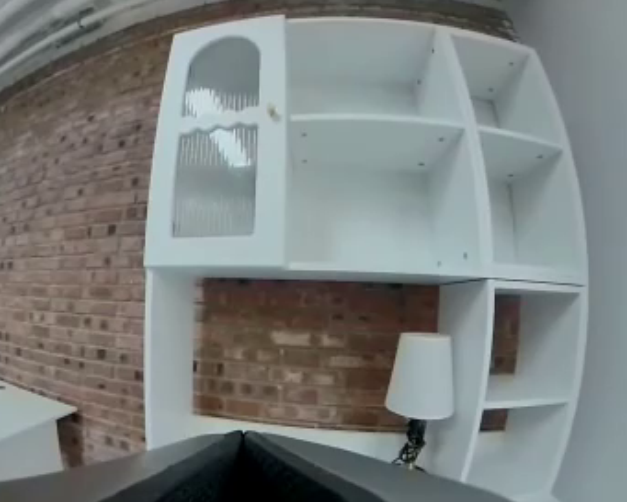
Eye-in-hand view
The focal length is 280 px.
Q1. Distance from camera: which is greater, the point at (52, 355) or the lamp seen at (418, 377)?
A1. the point at (52, 355)

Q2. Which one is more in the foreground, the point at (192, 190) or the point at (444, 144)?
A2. the point at (192, 190)

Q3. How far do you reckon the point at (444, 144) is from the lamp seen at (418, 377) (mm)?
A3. about 536mm

